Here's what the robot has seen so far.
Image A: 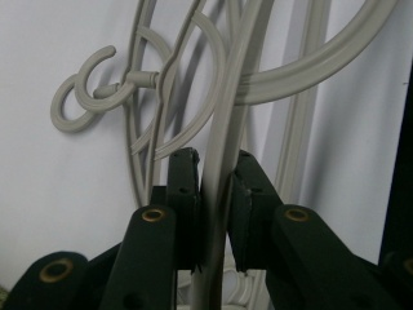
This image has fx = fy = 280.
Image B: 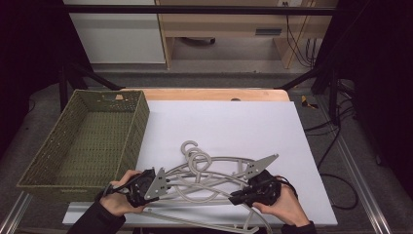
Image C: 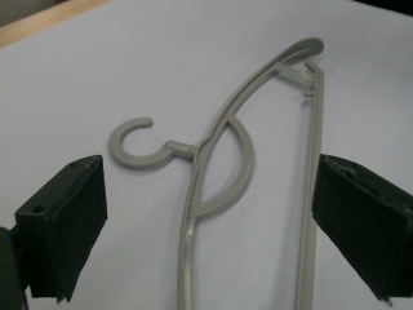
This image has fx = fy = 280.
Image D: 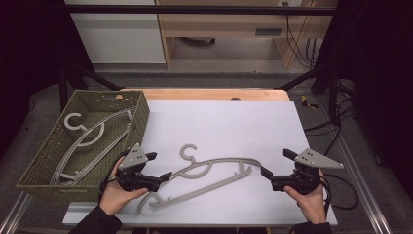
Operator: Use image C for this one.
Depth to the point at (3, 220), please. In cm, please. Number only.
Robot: 20.5
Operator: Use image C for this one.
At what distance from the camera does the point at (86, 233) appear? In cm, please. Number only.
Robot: 7.9
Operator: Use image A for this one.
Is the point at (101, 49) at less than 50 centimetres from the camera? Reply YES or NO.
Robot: YES
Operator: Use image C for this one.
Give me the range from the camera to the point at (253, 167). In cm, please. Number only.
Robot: 25.5
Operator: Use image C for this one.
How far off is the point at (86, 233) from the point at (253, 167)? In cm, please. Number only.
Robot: 19.3
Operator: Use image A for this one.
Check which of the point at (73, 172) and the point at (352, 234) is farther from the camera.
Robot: point at (73, 172)
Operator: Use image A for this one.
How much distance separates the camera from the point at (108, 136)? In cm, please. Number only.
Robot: 24.1
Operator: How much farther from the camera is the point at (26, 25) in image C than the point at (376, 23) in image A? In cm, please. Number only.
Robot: 32.1
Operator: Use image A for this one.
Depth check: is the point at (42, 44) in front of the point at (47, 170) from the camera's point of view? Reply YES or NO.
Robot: NO
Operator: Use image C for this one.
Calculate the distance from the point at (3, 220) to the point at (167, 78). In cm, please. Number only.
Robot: 21.7
